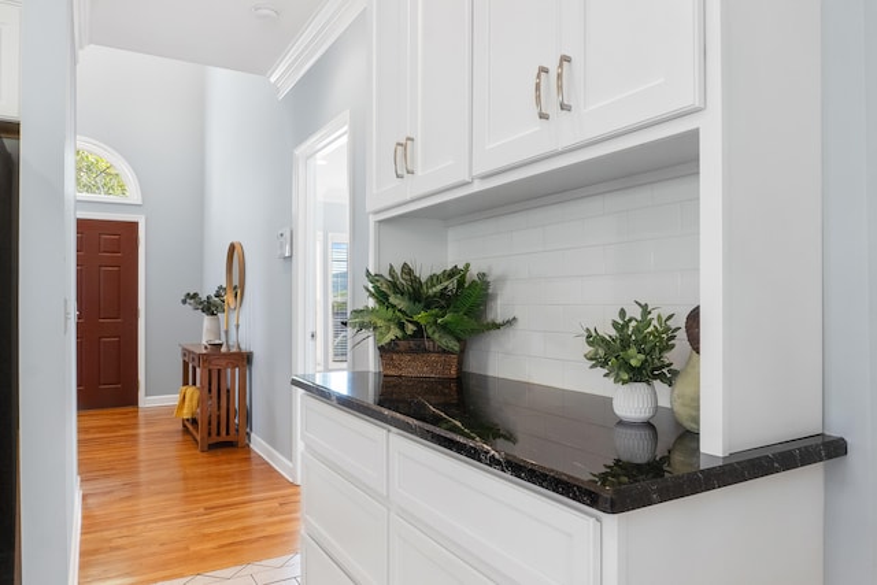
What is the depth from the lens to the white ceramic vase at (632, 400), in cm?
129.6
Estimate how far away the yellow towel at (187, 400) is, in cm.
503.1
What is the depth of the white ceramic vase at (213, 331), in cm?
541.4
